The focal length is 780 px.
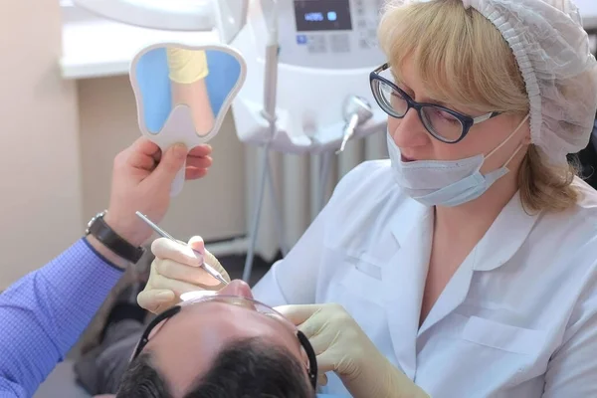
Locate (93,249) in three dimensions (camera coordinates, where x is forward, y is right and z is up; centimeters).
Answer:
(134, -35, -9)

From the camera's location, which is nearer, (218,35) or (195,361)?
(195,361)

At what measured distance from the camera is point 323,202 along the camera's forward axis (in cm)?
221

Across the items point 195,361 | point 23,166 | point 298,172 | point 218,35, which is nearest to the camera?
point 195,361

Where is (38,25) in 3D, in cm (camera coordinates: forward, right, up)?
(203, -68, 45)

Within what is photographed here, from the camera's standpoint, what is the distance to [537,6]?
1.17 metres

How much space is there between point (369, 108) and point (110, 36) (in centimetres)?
102

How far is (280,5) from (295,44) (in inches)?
3.8

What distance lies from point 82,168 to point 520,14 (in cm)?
159

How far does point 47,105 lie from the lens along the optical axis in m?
2.09

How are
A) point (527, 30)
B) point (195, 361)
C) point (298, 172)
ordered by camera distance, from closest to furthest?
point (195, 361)
point (527, 30)
point (298, 172)

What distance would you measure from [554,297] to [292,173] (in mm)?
1362

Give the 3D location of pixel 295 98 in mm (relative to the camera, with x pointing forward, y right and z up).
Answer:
(1821, -8, 237)

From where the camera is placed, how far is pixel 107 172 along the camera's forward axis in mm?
2434

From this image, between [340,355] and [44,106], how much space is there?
1.34 meters

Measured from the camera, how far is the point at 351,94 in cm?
182

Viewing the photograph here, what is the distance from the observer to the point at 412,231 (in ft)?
4.62

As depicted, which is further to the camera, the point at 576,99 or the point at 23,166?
the point at 23,166

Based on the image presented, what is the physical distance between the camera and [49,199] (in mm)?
2166

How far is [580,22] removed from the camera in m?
1.24

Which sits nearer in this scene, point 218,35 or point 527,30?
point 527,30

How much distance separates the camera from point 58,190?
217cm

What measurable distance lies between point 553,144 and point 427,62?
0.87ft
